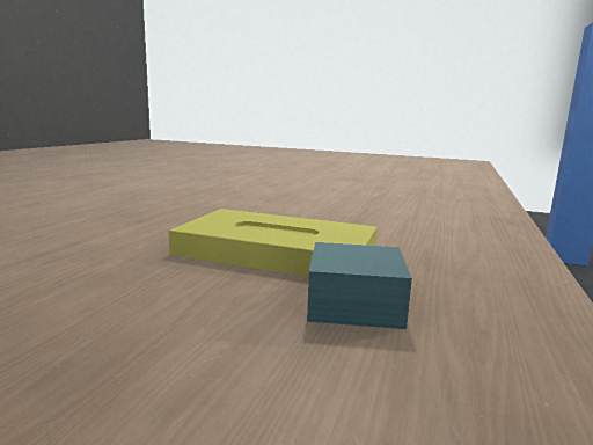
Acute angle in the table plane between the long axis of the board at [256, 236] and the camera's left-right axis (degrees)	19°
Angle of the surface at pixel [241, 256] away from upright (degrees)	0°
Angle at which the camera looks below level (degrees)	15°
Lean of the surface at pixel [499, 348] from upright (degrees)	90°
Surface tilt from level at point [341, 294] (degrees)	90°
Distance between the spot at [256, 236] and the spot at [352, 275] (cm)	10 centimeters
